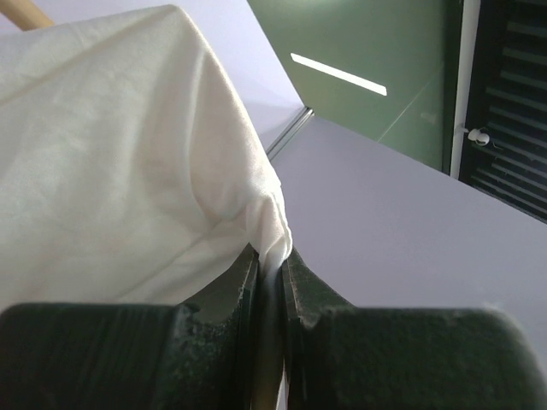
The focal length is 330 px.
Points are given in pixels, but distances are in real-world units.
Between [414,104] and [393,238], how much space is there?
0.936m

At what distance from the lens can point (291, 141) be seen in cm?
92.2

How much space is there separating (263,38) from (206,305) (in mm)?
771

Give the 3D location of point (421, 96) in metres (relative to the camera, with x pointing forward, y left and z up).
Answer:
(1.404, -0.623, 0.485)

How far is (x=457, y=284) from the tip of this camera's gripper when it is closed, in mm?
603

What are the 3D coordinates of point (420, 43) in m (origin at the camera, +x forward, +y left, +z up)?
(1.210, -0.533, 0.611)

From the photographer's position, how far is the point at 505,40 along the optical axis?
125.3 cm

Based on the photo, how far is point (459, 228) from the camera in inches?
26.07

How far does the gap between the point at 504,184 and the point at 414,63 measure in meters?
1.022

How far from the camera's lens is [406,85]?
1.306 metres

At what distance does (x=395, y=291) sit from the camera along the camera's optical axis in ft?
2.194

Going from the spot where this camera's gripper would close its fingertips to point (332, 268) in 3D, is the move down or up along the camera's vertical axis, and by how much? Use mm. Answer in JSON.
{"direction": "down", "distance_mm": 113}

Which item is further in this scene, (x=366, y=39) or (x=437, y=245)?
(x=366, y=39)

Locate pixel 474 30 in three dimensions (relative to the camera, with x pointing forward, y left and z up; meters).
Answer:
(1.236, -0.751, 0.677)

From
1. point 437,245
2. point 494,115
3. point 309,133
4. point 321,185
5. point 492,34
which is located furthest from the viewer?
point 494,115

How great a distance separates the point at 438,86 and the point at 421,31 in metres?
0.337

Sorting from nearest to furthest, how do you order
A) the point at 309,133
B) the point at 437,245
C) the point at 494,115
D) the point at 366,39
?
the point at 437,245 → the point at 309,133 → the point at 366,39 → the point at 494,115

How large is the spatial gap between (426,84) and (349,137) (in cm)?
76.8

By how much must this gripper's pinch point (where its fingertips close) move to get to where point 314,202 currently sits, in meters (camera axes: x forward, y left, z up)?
(0.671, -0.101, 0.038)

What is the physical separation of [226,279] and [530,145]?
6.276 feet

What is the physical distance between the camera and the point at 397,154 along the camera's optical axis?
780mm

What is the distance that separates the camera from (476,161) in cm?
182.2

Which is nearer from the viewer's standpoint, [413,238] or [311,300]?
[311,300]

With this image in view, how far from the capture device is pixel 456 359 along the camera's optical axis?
1.24 inches

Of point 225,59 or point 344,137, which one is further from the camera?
point 344,137

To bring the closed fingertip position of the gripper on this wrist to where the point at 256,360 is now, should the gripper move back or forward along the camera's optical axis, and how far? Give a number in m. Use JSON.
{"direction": "back", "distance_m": 0.046}

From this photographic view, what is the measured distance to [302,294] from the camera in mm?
88
